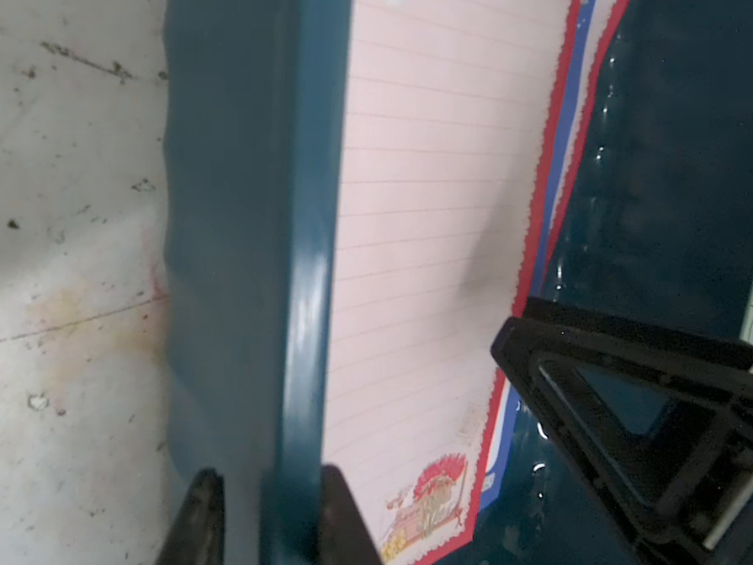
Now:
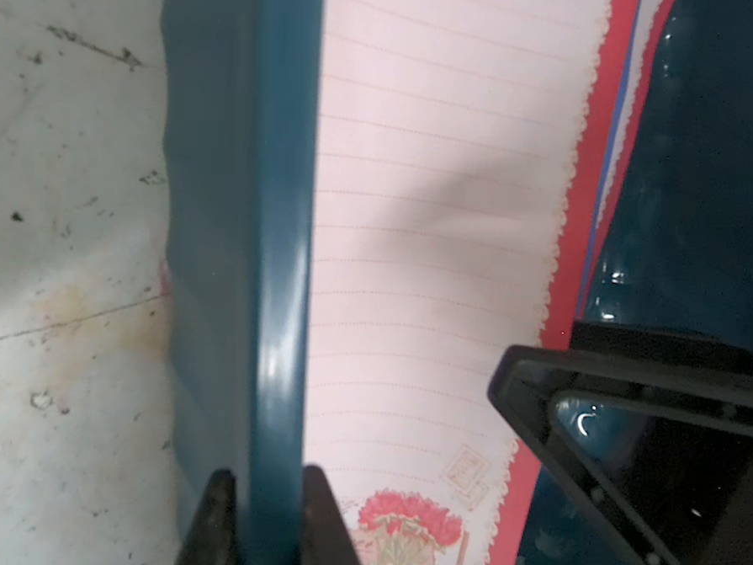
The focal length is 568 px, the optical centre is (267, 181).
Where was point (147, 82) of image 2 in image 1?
[138, 93]
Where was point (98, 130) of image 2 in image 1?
[90, 140]
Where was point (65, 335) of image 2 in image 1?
[60, 338]
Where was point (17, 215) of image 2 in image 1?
[13, 223]
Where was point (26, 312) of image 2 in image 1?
[23, 316]
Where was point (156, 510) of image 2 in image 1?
[151, 510]
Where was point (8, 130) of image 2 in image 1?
[4, 142]
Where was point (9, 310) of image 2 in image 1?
[6, 314]
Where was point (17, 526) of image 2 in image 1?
[15, 525]
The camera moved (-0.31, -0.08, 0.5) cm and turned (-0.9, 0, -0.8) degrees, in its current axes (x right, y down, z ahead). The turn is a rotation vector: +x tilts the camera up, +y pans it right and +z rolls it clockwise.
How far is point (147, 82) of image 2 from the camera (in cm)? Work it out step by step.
Same point in image 1: (138, 93)
Lens distortion: small
With the camera's turn undone = (138, 93) rotated by (0.9, 0, 0.8) degrees = (139, 82)
Disparity in x = 139 - 147 = -8 px, too small to triangulate
Depth ≈ 12.2 cm
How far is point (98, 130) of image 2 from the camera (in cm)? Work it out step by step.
Same point in image 1: (90, 140)
Lens distortion: small
With the camera's turn undone = (90, 140) rotated by (0.9, 0, 0.8) degrees = (90, 129)
Disparity in x = 90 - 98 = -8 px, too small to triangulate
Depth ≈ 11.7 cm
